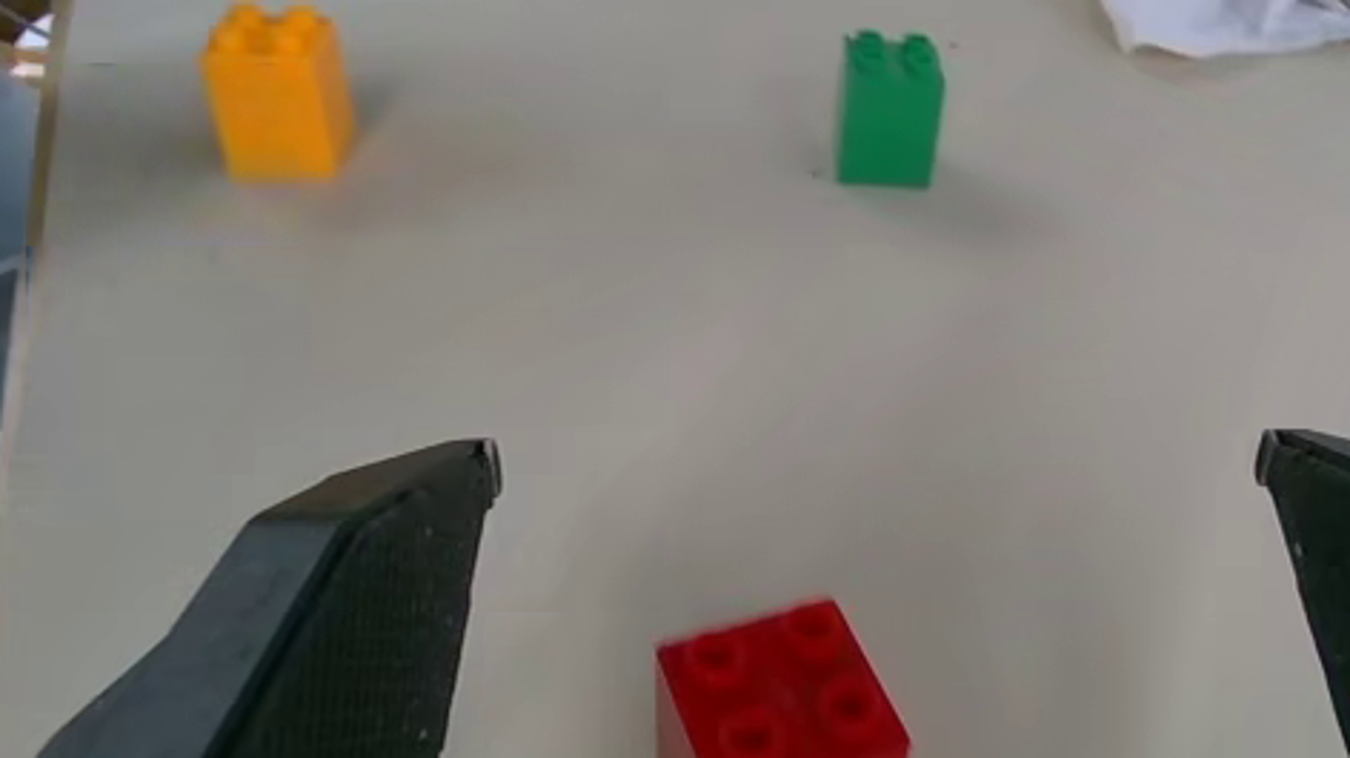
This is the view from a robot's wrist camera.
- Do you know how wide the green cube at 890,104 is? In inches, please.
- Approx. 1.2 in
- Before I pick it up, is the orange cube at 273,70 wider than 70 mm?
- No
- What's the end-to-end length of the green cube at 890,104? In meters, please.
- Approx. 0.044 m
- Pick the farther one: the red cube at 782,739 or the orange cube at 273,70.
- The orange cube
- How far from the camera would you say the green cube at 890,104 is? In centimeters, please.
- Approx. 35.2 cm
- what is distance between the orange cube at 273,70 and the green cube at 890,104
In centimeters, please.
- Approx. 18.1 cm
